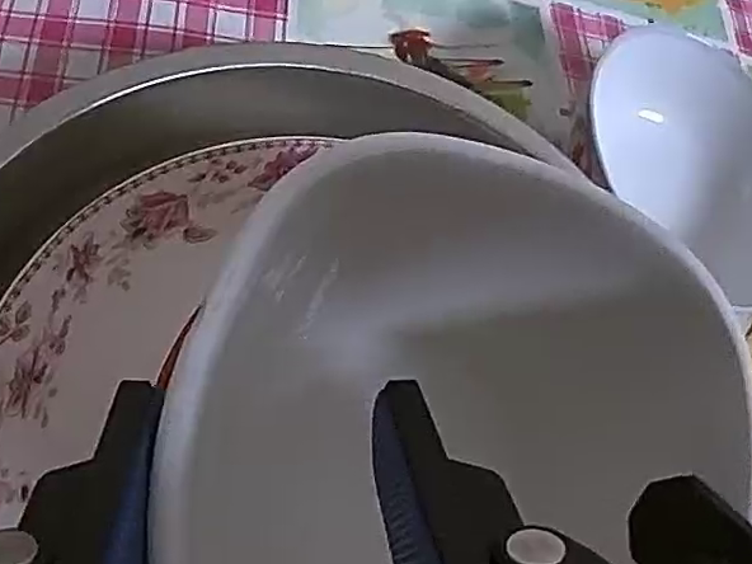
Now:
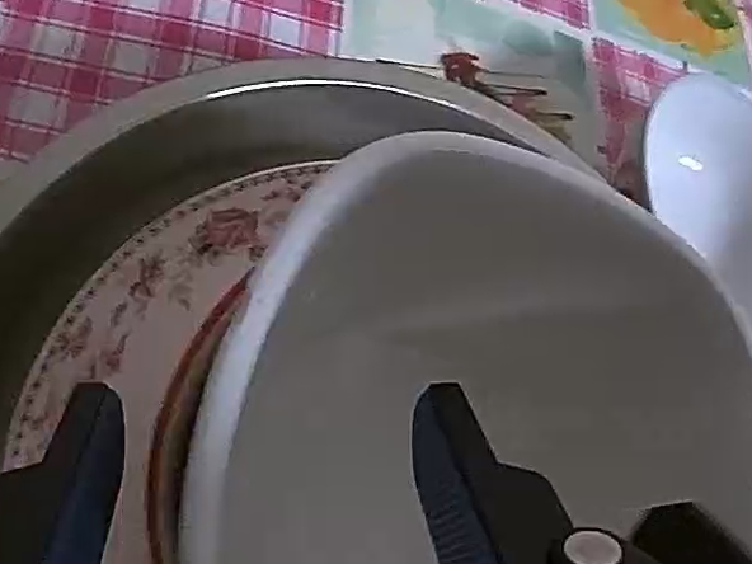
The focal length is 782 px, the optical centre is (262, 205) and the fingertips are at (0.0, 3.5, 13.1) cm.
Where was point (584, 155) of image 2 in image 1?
[542, 126]
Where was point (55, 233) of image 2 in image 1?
out of view
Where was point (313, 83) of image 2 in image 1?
[244, 67]
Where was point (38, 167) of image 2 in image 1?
out of view
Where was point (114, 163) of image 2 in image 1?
[51, 157]
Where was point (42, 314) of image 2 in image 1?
out of view
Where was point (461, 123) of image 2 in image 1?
[412, 112]
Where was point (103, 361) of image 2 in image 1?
[47, 345]
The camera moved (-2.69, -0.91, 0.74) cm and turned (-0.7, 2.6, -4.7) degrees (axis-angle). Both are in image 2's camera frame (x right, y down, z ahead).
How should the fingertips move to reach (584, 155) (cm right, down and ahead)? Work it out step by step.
Match in image 1: (542, 126)
Lens distortion: significant, but it mostly cancels in the depth
With the camera's turn undone = (542, 126) rotated by (0.7, -2.6, 4.7) degrees = (509, 139)
Disparity in x = 509 - 584 = -75 px
Pixels from centre = 509 - 262 = 247 px
Depth = (focal length * move right - pixels from centre * move ahead) / disparity = (782 * (-2.69) - 247 * 0.74) / (-75) = (-2103.58 - 182.78) / (-75) = -2286.36 / (-75) = 30.5 cm
Right of the camera ≈ 13.4 cm
Down from the camera ≈ -2.1 cm
Offset = (right, down, depth) - fingertips = (13.4, -2.1, 30.5) - (0.0, 3.5, 13.1) = (13.4, -5.6, 17.4) cm
Between the fingers? no
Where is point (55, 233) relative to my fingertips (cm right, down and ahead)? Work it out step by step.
Match in image 1: out of view, so can't triangulate
Depth ≈ 17.4 cm
Right of the camera = (x - centre x) * depth / focal length = (55 - 262) * 17.4 / 782 = -4.6 cm
Down from the camera = (y - centre y) * depth / focal length = (233 - 205) * 17.4 / 782 = 0.6 cm
Offset = (right, down, depth) - fingertips = (-4.6, 0.6, 17.4) - (0.0, 3.5, 13.1) = (-4.6, -2.9, 4.3) cm
Between the fingers? no
